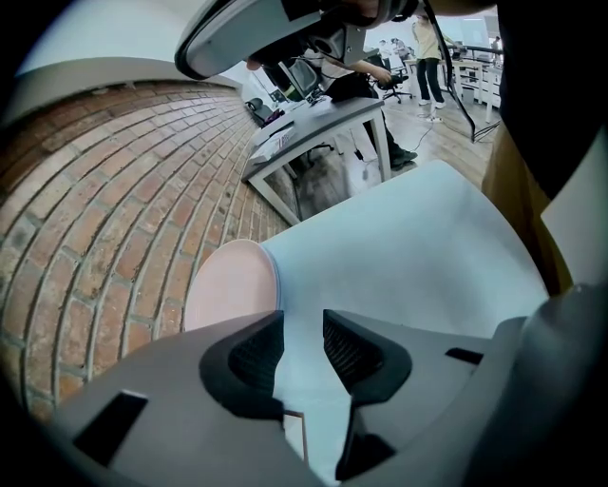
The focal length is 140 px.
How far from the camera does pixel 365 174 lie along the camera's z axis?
1456mm

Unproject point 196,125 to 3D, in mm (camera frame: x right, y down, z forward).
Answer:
(-576, -630, 540)

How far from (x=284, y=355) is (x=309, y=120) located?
110.7cm

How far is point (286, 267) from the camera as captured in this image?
0.906 ft

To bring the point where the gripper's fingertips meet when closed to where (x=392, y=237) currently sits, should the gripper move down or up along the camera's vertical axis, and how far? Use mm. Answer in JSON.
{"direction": "up", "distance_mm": 60}

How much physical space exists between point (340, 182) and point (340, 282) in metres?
1.621

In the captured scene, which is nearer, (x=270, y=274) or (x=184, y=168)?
(x=270, y=274)

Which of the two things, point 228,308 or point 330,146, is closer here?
point 228,308

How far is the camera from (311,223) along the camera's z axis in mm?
302

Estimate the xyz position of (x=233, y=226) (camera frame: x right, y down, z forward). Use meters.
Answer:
(-0.294, -0.063, 0.570)

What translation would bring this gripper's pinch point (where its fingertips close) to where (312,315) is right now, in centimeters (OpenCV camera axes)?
(0.6, 5.9, 9.6)

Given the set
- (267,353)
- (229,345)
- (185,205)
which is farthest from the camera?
(185,205)

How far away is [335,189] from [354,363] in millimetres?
1677

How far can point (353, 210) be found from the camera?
0.262 m

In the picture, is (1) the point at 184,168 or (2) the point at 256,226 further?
(2) the point at 256,226

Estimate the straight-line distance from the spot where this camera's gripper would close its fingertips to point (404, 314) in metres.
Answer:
0.129

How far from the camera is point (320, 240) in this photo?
0.268 m

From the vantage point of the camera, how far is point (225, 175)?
0.647 m

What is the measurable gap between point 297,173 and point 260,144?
3.860 ft

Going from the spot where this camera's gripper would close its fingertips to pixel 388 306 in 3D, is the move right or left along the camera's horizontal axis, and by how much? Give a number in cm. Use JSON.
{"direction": "right", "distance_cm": 10.2}

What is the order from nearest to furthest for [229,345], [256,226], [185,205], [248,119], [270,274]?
[229,345]
[270,274]
[185,205]
[256,226]
[248,119]

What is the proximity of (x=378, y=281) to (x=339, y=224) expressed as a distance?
0.403 ft

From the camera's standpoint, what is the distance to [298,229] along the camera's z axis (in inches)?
12.26

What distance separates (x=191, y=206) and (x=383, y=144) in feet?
3.334

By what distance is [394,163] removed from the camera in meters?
1.176

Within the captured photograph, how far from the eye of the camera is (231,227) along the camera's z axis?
0.559 m

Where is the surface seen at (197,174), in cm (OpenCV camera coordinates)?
(-42.8, -27.2, 47.5)
